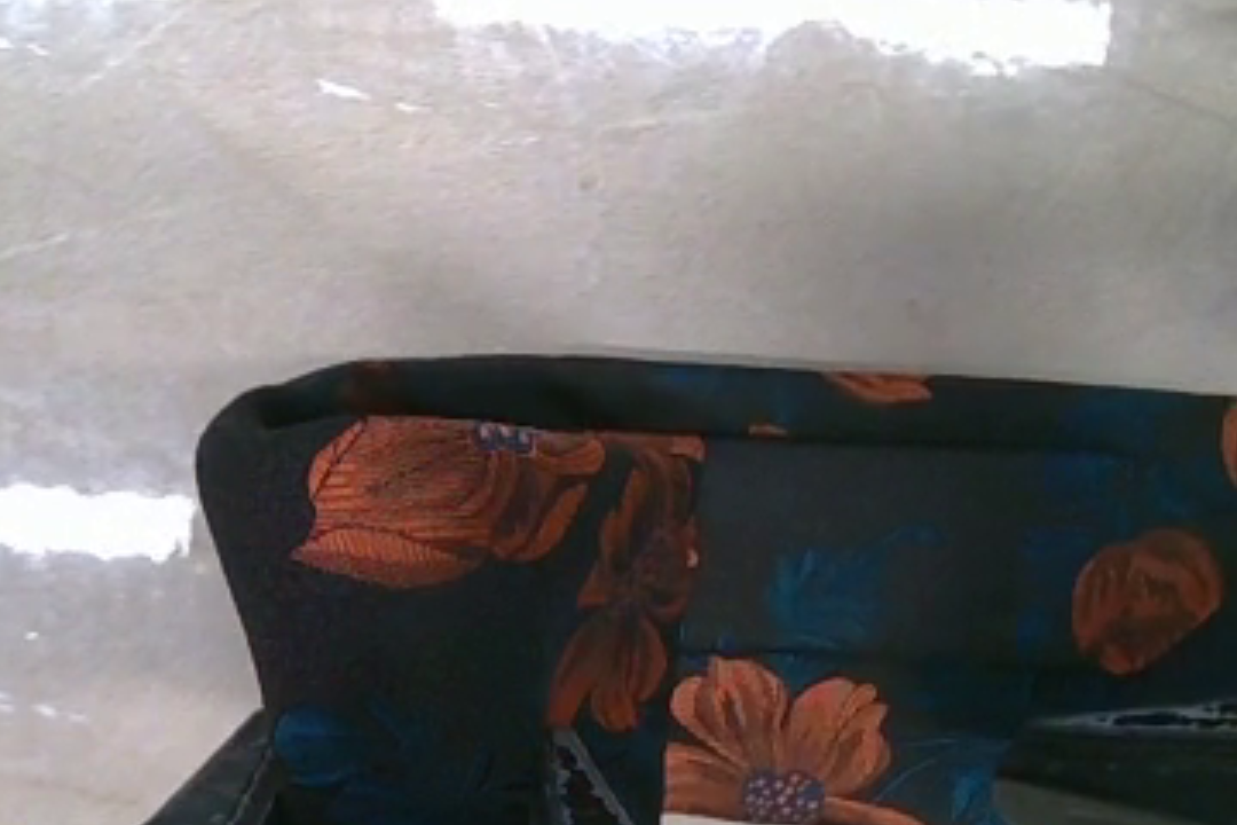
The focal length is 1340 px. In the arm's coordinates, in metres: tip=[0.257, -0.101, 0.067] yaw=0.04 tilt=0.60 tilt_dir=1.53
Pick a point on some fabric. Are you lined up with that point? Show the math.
Fabric: pixel (792, 589)
Going straight down, the gripper lands at: (415, 751)
Offset right in the image ≈ 0.057 m
Offset up in the image ≈ 0.003 m
Image right, in the arm's axes = (cos(yaw), sin(yaw)) = (cos(0.04), sin(0.04)) = (0.999, 0.040)
Image up, in the arm's axes = (-sin(yaw), cos(yaw)) = (-0.040, 0.999)
Move = offset right · image right + offset up · image up = 0.057 · (0.999, 0.040) + 0.003 · (-0.040, 0.999) = (0.057, 0.005) m
New position = tip + move = (0.257, -0.101) + (0.057, 0.005) = (0.314, -0.096) m
Length of the move = √(0.057² + 0.005²) = 0.057 m
Lined up (within 0.02 m)? 0.057 ≥ 0.02, so no
